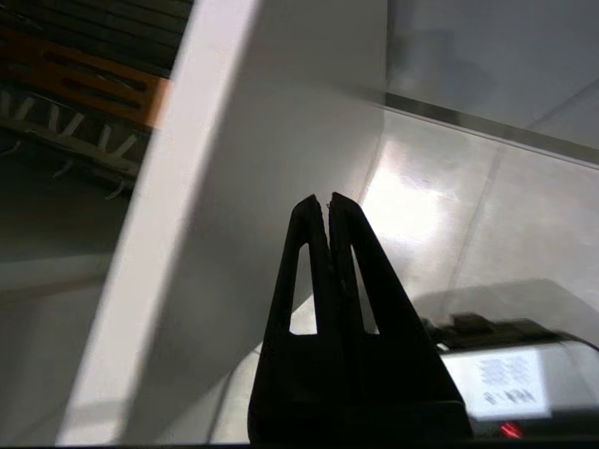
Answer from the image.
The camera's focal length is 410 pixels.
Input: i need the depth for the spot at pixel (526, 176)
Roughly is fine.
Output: ~81 cm.
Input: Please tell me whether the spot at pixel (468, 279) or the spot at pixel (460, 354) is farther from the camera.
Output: The spot at pixel (468, 279).
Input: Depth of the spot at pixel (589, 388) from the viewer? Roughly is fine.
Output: ~57 cm.
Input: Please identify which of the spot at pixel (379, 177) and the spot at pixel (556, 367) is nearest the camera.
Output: The spot at pixel (556, 367).
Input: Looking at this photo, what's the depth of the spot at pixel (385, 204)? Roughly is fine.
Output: ~88 cm.
